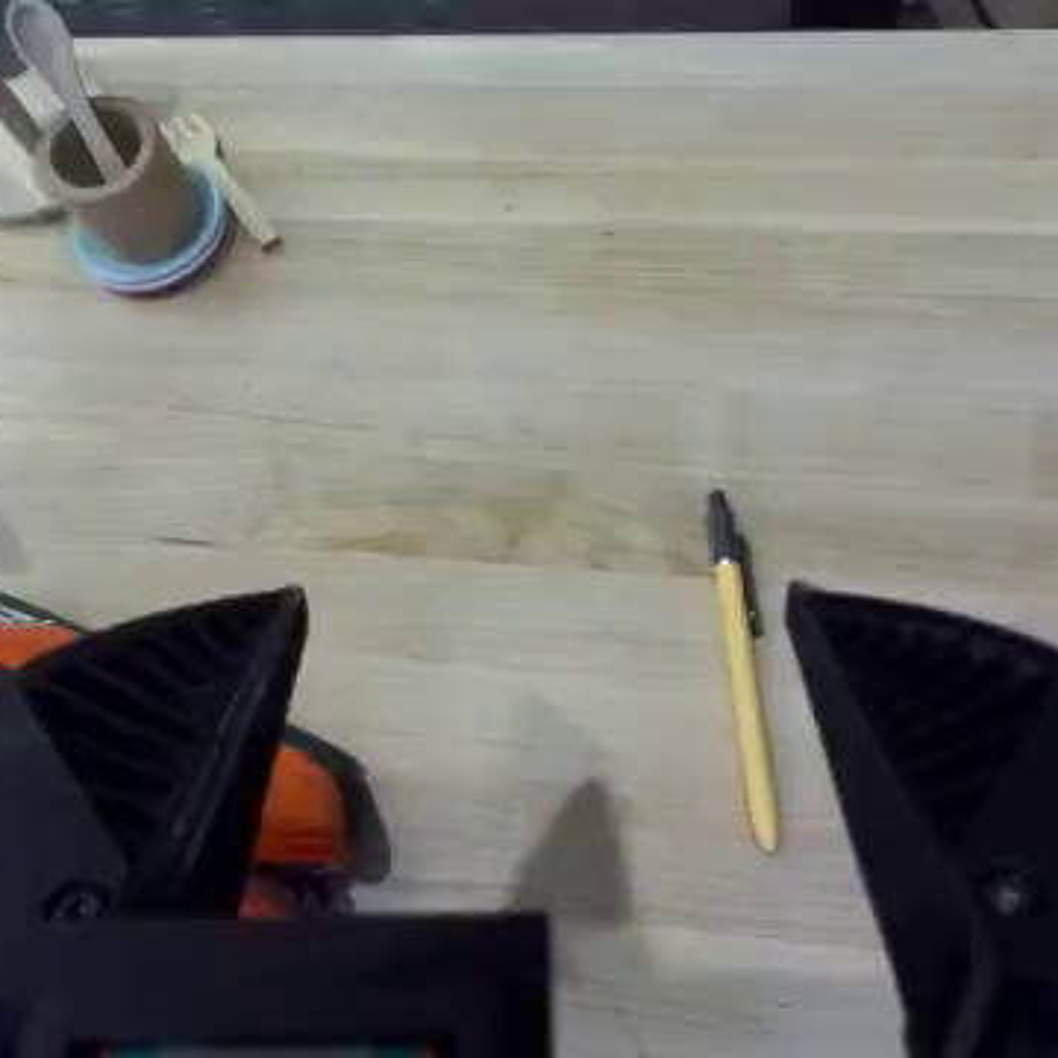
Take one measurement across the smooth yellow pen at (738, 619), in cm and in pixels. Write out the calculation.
Real span ≈ 14.6 cm
Edges: (721, 491), (771, 851)
Span in the image = √((771 − 721)² + (851 − 491)²) = 363 px
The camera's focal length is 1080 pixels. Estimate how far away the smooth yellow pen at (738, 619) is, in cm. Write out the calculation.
Depth = focal length × real span / span in the image = 1080 × 14.6 / 363 = 43.4 cm
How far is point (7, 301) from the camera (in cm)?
55.6
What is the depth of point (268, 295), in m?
0.537
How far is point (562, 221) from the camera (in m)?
0.533
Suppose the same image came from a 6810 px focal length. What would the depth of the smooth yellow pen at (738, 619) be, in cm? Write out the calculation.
Depth = focal length × real span / span in the image = 6810 × 14.6 / 363 = 273.9 cm
